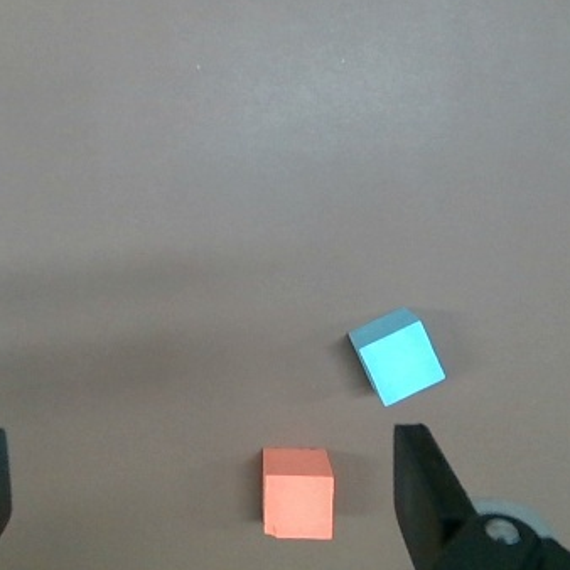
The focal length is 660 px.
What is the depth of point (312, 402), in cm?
63.9
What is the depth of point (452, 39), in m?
0.622
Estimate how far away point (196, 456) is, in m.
0.640
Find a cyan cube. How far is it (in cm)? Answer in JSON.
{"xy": [395, 346], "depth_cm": 58.1}
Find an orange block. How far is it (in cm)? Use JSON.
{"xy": [297, 476], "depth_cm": 59.1}
